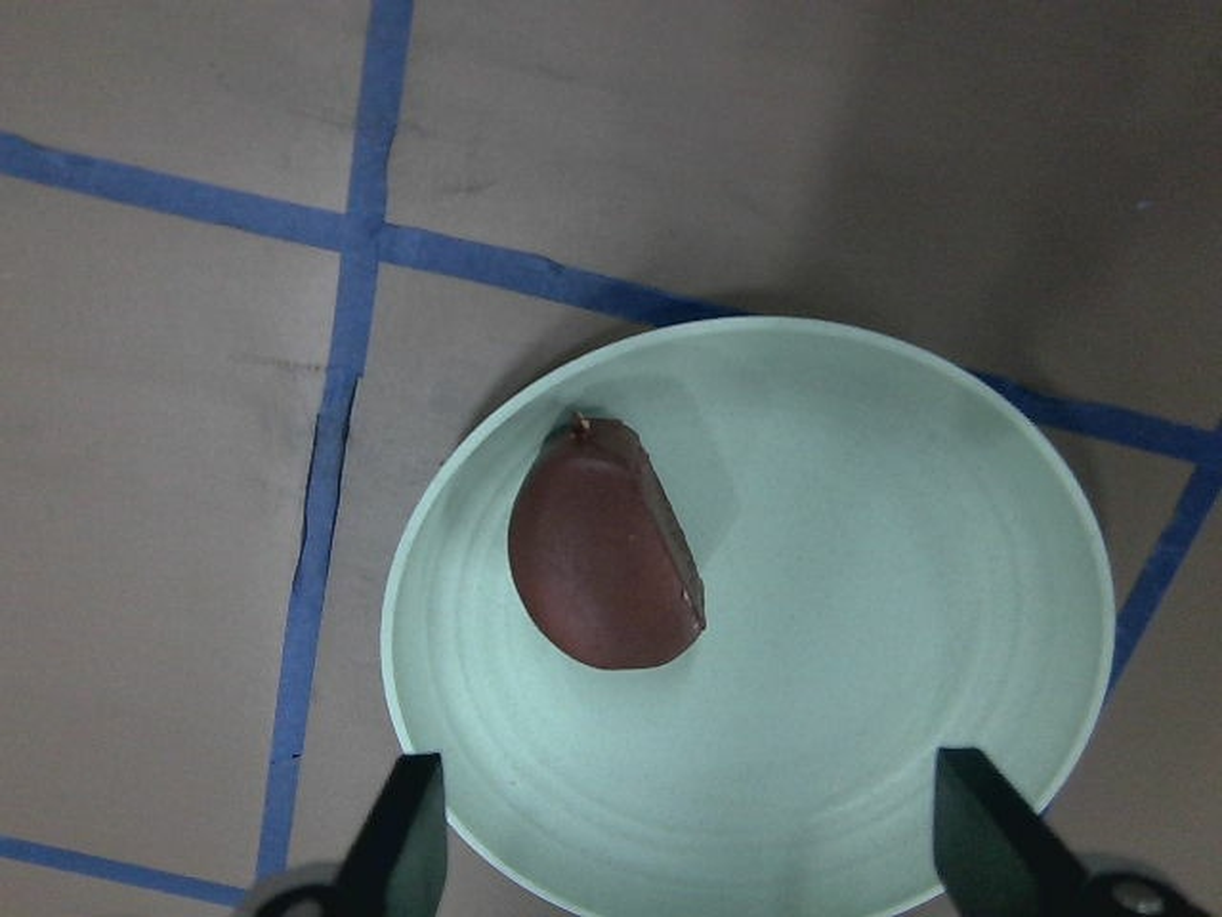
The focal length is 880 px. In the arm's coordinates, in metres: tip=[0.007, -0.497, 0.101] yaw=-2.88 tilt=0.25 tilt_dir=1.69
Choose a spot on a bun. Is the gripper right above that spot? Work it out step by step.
Bun: pixel (602, 568)
Going straight down, the gripper lands at: (674, 603)
Gap right in the picture ≈ -0.018 m
Gap up in the picture ≈ 0.010 m
Picture right, in the arm's axes = (cos(yaw), sin(yaw)) = (cos(-2.88), sin(-2.88)) = (-0.966, -0.259)
Picture up, in the arm's axes = (-sin(yaw), cos(yaw)) = (0.259, -0.966)
Move = gap right · picture right + gap up · picture up = -0.018 · (-0.966, -0.259) + 0.010 · (0.259, -0.966) = (0.020, -0.005) m
Goal = tip + move = (0.007, -0.497) + (0.020, -0.005) = (0.027, -0.502) m
Length of the move = √(0.020² + (-0.005)²) = 0.021 m
Lined up (within 0.02 m)? 0.021 ≥ 0.02, so no
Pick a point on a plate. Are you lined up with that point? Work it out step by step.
Plate: pixel (898, 572)
Going straight down, the gripper lands at: (674, 603)
Gap right in the picture ≈ 0.067 m
Gap up in the picture ≈ -0.011 m (measured parallel to the ground, though from here the point appears above the landing spot)
Picture right, in the arm's axes = (cos(yaw), sin(yaw)) = (cos(-2.88), sin(-2.88)) = (-0.966, -0.259)
Picture up, in the arm's axes = (-sin(yaw), cos(yaw)) = (0.259, -0.966)
Move = gap right · picture right + gap up · picture up = 0.067 · (-0.966, -0.259) + (-0.011) · (0.259, -0.966) = (-0.068, -0.007) m
Goal = tip + move = (0.007, -0.497) + (-0.068, -0.007) = (-0.061, -0.504) m
Length of the move = √((-0.068)² + (-0.007)²) = 0.068 m
Lined up (within 0.02 m)? 0.068 ≥ 0.02, so no
